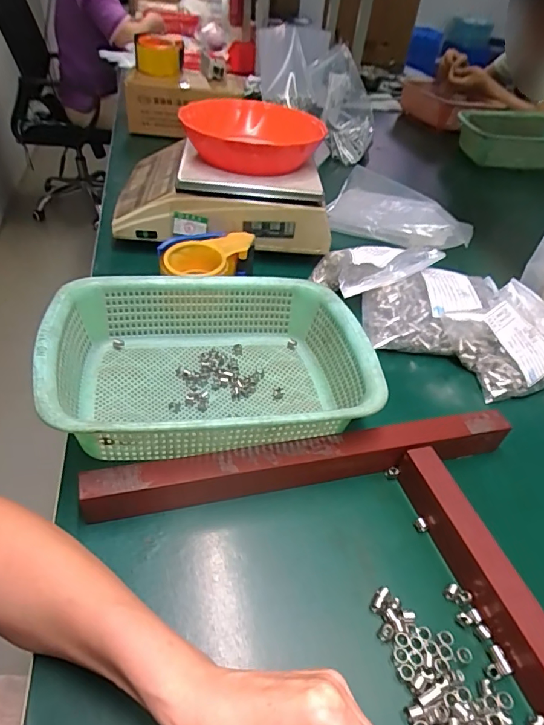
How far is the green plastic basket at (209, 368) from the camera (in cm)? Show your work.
Opposite edges: (31, 370), (383, 370)
True size ≈ 34.5 cm
Apparent size = 383 - 31 = 352 px
Focal length ≈ 440 px
Depth = focal length * true size / apparent size = 440 * 34.5 / 352 = 43.1 cm
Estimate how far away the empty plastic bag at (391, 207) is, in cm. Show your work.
Opposite edges: (340, 189), (468, 245)
True size ≈ 24.7 cm
Apparent size = sqrt((468 - 340)^2 + (245 - 189)^2) = 140 px
Depth = focal length * true size / apparent size = 440 * 24.7 / 140 = 77.6 cm
